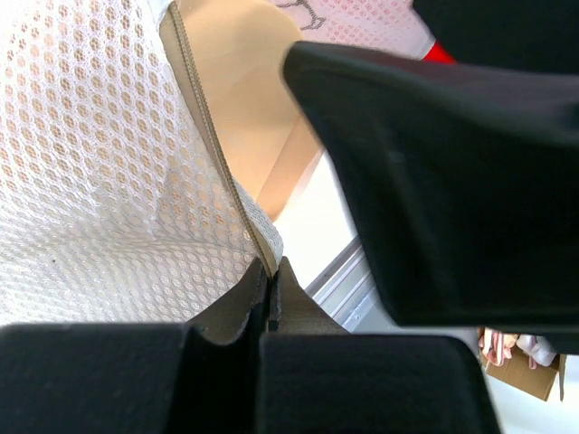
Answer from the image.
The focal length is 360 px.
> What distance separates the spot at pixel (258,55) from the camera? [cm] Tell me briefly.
Close to 14.0 centimetres.
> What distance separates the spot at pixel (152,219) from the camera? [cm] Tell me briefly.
Close to 12.2 centimetres.
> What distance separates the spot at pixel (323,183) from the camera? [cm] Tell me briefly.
Close to 36.1 centimetres.
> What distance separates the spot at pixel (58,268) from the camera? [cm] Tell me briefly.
Close to 13.5 centimetres.
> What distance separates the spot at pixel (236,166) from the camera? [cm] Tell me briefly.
Close to 17.4 centimetres.
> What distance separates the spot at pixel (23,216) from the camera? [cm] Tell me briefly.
Close to 11.9 centimetres.
